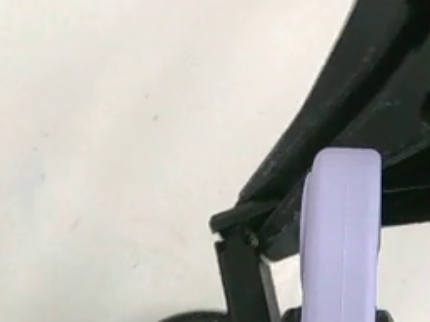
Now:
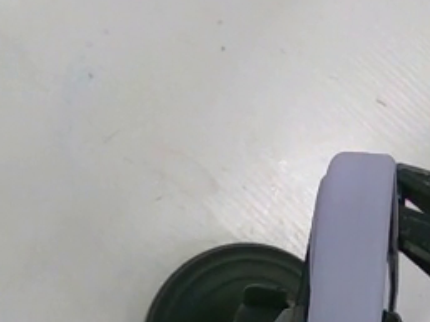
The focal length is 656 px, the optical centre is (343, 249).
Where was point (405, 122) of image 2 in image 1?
hidden
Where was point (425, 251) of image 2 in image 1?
moved
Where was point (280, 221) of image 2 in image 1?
hidden
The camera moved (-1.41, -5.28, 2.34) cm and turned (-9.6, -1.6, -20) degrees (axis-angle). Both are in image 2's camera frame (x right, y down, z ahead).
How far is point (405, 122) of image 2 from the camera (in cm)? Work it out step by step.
Same point in image 1: hidden, so can't triangulate
Estimated depth ≈ 38.9 cm
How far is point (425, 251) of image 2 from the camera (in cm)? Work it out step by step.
Same point in image 1: it moved, so can't triangulate
Estimated depth ≈ 15.8 cm
